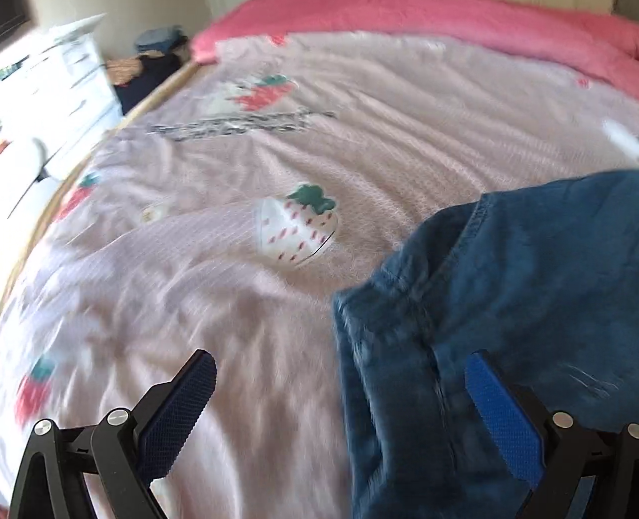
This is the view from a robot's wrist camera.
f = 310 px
Is point (114, 167) nearer to the point the photo was taken from than the pants seen at (538, 311)? Reply YES or NO. Answer: NO.
Now find how far point (221, 434) is from point (415, 302). Report lengths in mm. A rough figure will do. Leave out the unit. Answer: 123
does point (221, 434) sit closer to the lens than point (572, 113) does
Reply YES or NO. Answer: YES.
